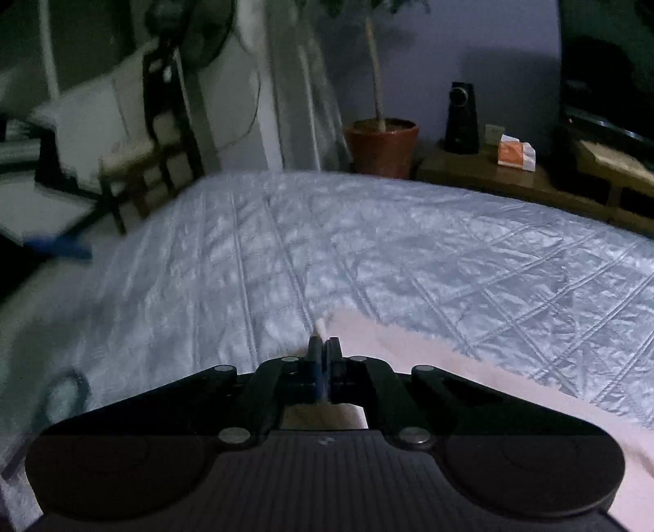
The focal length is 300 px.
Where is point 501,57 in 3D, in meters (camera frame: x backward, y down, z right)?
(-0.772, -0.802, 0.639)

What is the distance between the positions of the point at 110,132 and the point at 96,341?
2.111 m

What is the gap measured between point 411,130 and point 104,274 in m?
0.852

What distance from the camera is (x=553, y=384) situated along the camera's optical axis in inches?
6.57

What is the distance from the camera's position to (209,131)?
42.72 inches

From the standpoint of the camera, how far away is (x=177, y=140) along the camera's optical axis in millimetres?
1101

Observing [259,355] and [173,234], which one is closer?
[259,355]

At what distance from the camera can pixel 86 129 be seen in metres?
1.405

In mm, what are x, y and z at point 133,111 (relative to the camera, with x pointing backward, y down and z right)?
(-1507, -1080, -1290)

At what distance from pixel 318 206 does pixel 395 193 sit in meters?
0.108

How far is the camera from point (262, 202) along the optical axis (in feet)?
1.453

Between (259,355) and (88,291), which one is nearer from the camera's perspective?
(259,355)

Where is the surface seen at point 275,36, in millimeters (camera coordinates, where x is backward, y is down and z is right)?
(-804, -821, -180)

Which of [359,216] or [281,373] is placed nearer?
[281,373]

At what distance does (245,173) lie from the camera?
0.572 m

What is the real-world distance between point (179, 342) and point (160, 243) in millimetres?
219

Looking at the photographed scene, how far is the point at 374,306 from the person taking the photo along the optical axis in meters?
0.254

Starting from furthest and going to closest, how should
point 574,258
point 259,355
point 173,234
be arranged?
point 173,234 → point 574,258 → point 259,355

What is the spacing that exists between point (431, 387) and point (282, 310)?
0.201m

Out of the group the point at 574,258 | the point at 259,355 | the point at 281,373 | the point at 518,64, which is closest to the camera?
the point at 281,373

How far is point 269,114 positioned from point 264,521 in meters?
1.144

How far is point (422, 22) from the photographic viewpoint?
82.8 centimetres

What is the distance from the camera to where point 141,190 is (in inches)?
38.59
